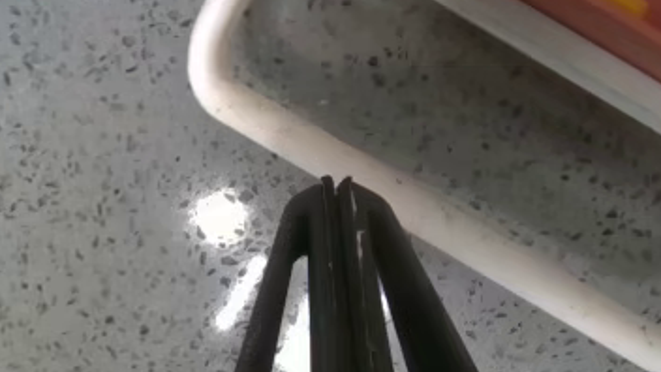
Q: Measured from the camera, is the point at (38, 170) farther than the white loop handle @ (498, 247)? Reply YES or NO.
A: YES
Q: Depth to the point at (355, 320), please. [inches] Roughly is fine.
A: 4 in from the camera.
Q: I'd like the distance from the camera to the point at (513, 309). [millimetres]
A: 187 mm, roughly.
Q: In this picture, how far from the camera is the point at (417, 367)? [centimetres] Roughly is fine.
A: That's 9 cm.
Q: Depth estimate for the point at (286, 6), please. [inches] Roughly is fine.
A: 7 in or so.
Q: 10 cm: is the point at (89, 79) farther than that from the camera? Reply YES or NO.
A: YES
